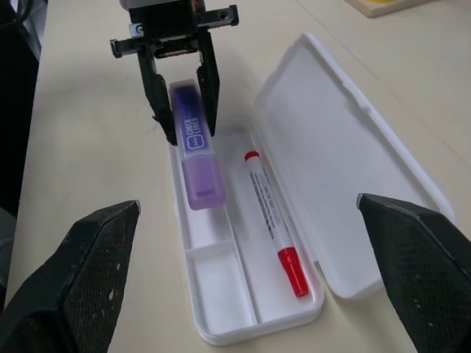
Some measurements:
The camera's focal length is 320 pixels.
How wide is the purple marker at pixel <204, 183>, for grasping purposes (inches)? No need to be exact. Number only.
1
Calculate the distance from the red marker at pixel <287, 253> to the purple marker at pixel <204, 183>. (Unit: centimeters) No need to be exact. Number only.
8
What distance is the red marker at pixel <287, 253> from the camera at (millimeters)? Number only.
231
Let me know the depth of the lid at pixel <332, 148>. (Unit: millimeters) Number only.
226
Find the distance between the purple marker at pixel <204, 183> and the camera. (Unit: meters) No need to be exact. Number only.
0.22
